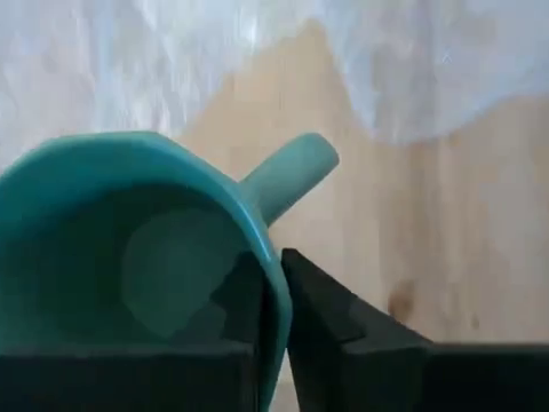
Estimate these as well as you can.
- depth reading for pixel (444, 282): 21.4 centimetres.
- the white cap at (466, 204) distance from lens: White cap not visible.
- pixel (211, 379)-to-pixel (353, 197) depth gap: 18.7 centimetres.
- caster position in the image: Caster not found.
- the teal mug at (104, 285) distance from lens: 13.4 centimetres.
